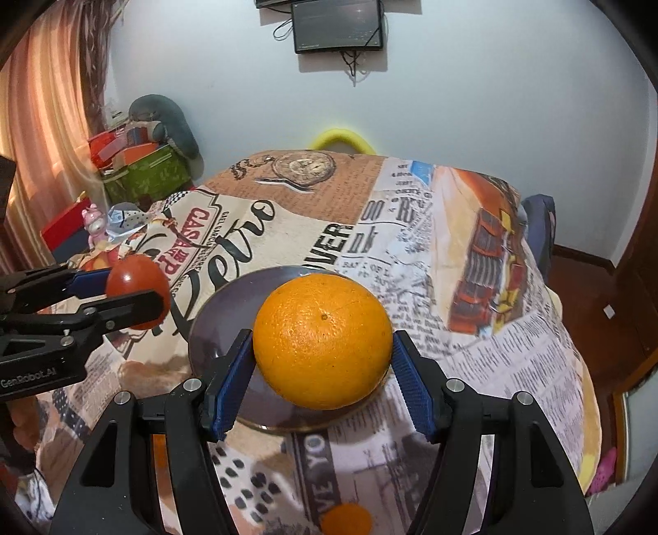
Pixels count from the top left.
Which direction, left or right in the image, do you nudge the small orange near 323,333 to move it farther from the tomato near 133,273? Right
If we want the tomato near 133,273 and the small orange near 323,333 less likely to touch, which way should the small orange near 323,333 be nudged sideways in the picture, right or left? Right
